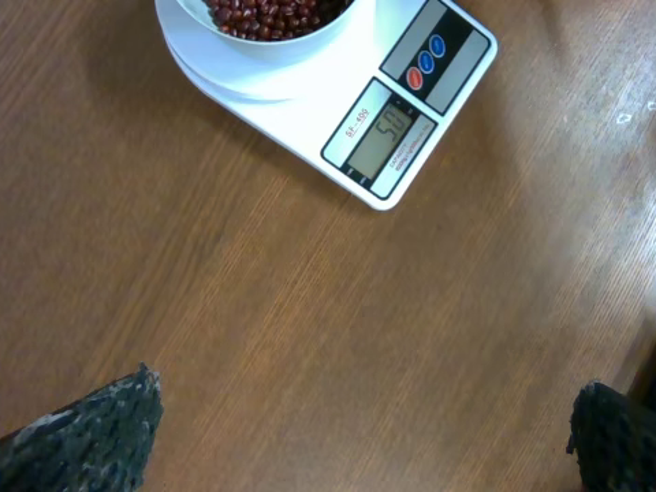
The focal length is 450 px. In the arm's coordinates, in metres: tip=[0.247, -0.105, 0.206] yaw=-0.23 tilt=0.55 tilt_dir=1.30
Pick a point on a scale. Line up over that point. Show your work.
Scale: at (356, 107)
Going straight down, the gripper lands at: (365, 323)
Offset right in the image ~ -0.008 m
Offset up in the image ~ 0.148 m
Image right, in the arm's axes = (cos(yaw), sin(yaw)) = (cos(-0.23), sin(-0.23)) = (0.974, -0.228)
Image up, in the arm's axes = (-sin(yaw), cos(yaw)) = (0.228, 0.974)
Move = offset right * image right + offset up * image up = -0.008 * (0.974, -0.228) + 0.148 * (0.228, 0.974) = (0.026, 0.146) m
New position = tip + move = (0.247, -0.105) + (0.026, 0.146) = (0.273, 0.041) m
Length of the move = sqrt(0.026**2 + 0.146**2) = 0.148 m
Lined up to begin with (within 0.02 m)? 0.148 >= 0.02, so no
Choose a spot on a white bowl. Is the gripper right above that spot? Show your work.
White bowl: at (293, 49)
Going straight down, the gripper lands at: (365, 323)
Offset right in the image ~ -0.043 m
Offset up in the image ~ 0.158 m
Image right, in the arm's axes = (cos(yaw), sin(yaw)) = (cos(-0.23), sin(-0.23)) = (0.974, -0.228)
Image up, in the arm's axes = (-sin(yaw), cos(yaw)) = (0.228, 0.974)
Move = offset right * image right + offset up * image up = -0.043 * (0.974, -0.228) + 0.158 * (0.228, 0.974) = (-0.006, 0.164) m
New position = tip + move = (0.247, -0.105) + (-0.006, 0.164) = (0.241, 0.059) m
Length of the move = sqrt((-0.006)**2 + 0.164**2) = 0.164 m
Lined up (within 0.02 m)? 0.164 >= 0.02, so no
